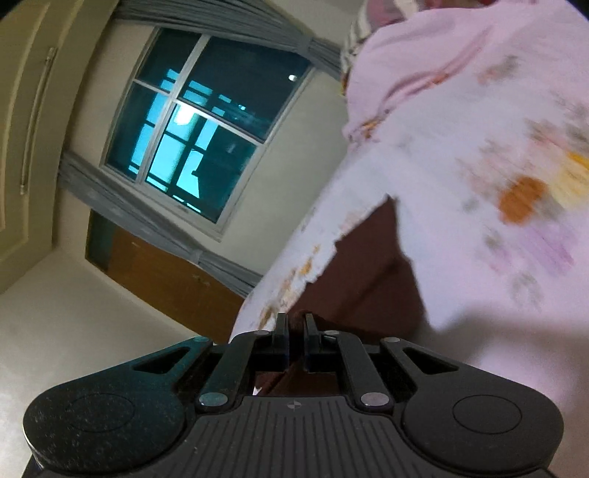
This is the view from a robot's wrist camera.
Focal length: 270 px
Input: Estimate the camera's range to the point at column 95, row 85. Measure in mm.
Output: 1663 mm
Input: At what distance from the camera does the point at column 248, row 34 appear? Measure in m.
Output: 1.410 m
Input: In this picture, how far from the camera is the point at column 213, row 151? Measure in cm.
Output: 202.8 cm
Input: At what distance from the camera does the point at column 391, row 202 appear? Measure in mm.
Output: 469 mm
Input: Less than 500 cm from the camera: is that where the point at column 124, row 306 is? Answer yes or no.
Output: yes
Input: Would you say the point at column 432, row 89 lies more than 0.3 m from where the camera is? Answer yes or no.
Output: yes
